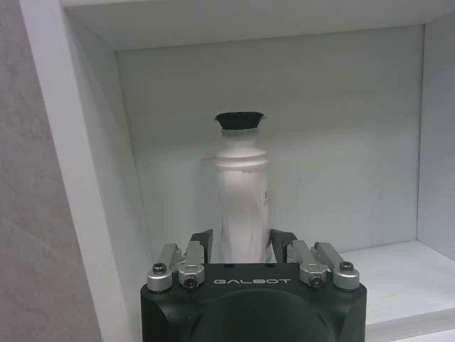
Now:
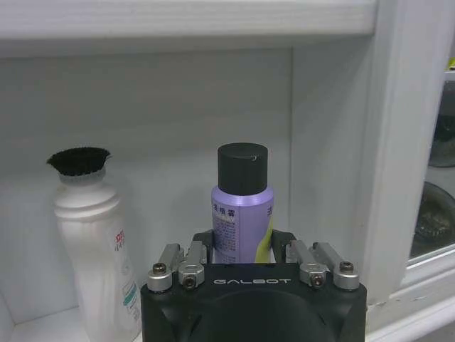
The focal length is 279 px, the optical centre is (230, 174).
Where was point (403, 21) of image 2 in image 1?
out of view
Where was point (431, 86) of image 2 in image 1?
out of view
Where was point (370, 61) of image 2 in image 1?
out of view
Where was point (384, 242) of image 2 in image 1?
out of view
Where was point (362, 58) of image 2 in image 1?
out of view
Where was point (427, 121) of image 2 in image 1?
out of view
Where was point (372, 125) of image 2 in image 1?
out of view
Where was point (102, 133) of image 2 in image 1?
hidden
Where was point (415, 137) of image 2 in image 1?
out of view
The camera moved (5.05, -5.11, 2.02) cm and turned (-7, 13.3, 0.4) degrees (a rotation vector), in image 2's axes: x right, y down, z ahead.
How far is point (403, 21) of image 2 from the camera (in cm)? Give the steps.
Match in image 1: out of view, so can't triangulate
Depth by eye ≈ 16.1 cm
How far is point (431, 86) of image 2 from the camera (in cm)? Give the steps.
Match in image 1: out of view, so can't triangulate
Depth by eye ≈ 18.1 cm
